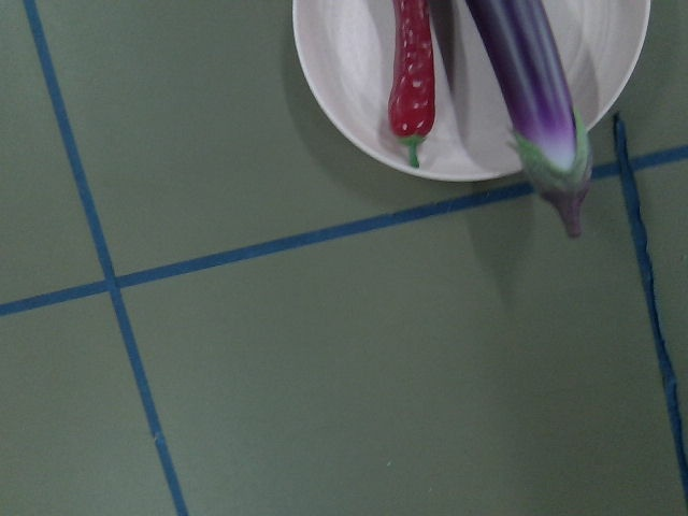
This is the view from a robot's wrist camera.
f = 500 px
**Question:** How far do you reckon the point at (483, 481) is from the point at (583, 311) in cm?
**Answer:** 15.3 centimeters

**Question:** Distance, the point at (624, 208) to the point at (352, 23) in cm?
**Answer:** 23.3 centimeters

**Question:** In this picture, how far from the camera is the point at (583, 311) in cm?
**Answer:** 36.6 centimeters

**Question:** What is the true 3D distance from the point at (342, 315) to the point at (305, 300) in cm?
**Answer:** 3.1 centimeters

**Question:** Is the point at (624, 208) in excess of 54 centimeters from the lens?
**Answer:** no

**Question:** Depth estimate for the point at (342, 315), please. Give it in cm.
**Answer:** 39.0 centimeters

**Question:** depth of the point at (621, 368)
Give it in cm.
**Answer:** 36.7 centimeters

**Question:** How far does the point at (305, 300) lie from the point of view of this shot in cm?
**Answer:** 39.2 centimeters

